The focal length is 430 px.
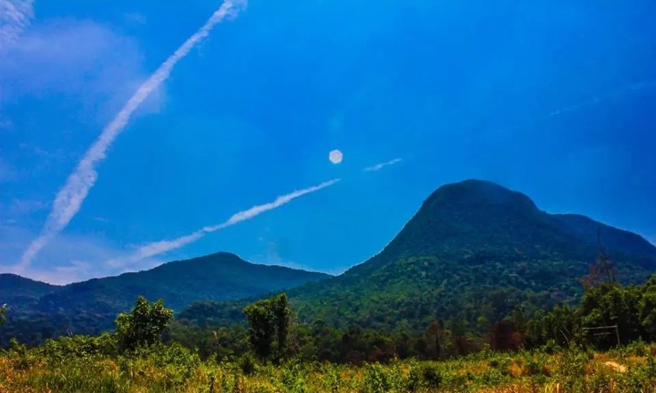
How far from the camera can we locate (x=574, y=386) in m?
6.47

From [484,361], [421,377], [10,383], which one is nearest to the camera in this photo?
[10,383]

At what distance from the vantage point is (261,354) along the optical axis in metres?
54.5

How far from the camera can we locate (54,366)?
37.5 feet

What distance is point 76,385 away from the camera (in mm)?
8734

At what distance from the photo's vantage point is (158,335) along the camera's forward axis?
30.4 m

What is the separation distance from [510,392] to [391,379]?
5.82 metres

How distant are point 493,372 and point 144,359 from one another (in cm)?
1343

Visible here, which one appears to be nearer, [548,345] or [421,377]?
[421,377]

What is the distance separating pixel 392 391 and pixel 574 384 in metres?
5.55

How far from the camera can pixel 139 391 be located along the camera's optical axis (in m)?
8.64

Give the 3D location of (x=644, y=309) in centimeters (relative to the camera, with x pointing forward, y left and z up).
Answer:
(4072, -2977, -1060)

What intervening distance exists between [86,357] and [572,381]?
14507mm

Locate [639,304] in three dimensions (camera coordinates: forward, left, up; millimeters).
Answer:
(41250, -29633, -10279)

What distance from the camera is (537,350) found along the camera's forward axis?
36188 mm

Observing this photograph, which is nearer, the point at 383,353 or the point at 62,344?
the point at 62,344

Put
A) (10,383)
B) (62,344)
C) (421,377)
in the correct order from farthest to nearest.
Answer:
(62,344)
(421,377)
(10,383)

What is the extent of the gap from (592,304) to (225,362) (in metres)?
45.1

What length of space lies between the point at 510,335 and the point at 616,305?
80.8ft

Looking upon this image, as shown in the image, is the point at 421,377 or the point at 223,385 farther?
the point at 421,377

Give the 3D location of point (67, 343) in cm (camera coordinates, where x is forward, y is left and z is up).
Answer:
(2416, 1453, -819)

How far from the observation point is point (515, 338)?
2384 inches

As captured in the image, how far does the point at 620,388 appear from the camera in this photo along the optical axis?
7.45 metres
